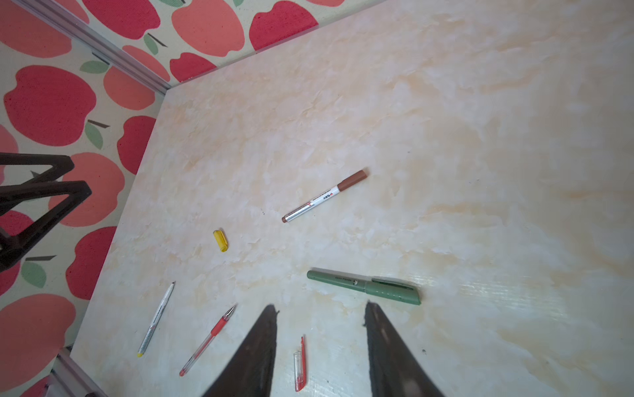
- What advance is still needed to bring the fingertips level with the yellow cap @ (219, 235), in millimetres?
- It's 259 millimetres.
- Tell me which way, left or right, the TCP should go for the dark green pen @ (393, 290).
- Right, I think.
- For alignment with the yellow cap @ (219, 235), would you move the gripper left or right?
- Going by the photo, left.
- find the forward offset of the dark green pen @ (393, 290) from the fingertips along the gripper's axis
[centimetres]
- 10.7 centimetres more.
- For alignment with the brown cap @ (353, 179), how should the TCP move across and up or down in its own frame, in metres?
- You'd move 0.049 metres right and 0.039 metres down.
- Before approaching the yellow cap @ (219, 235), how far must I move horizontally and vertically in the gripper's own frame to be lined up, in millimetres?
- Go 177 millimetres left and 160 millimetres down.
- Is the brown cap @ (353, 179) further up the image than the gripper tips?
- Yes.
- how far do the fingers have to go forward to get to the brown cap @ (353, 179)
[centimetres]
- Something like 21.4 centimetres.
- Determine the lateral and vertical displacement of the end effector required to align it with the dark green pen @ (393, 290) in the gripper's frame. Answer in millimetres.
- Move 81 millimetres right and 114 millimetres down.
